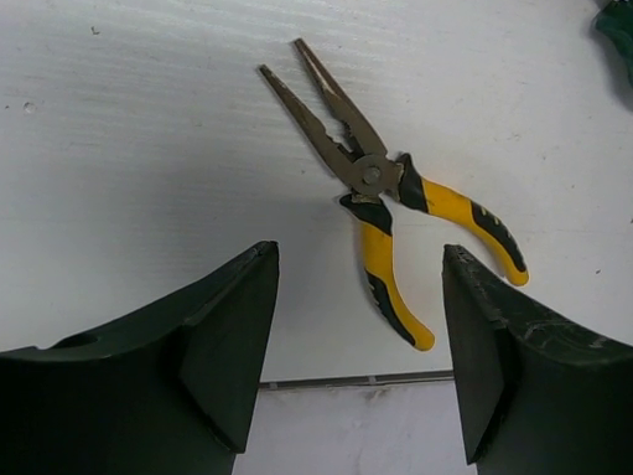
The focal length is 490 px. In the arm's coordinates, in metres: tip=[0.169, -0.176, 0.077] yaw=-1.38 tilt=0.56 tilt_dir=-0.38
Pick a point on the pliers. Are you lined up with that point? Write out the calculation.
Pliers: at (362, 164)
Where the gripper would land: (315, 178)
Gap right in the picture: about 0.018 m
Gap up in the picture: about 0.009 m
Picture right, in the arm's axes = (cos(yaw), sin(yaw)) = (cos(-1.38), sin(-1.38)) = (0.190, -0.982)
Picture up, in the arm's axes = (-sin(yaw), cos(yaw)) = (0.982, 0.190)
Move = gap right * picture right + gap up * picture up = 0.018 * (0.190, -0.982) + 0.009 * (0.982, 0.190) = (0.012, -0.016) m
New position = tip + move = (0.169, -0.176) + (0.012, -0.016) = (0.181, -0.192) m
Length of the move = sqrt(0.012^2 + (-0.016)^2) = 0.02000 m
Lined up (within 0.02 m)? 0.02000 >= 0.02, so no
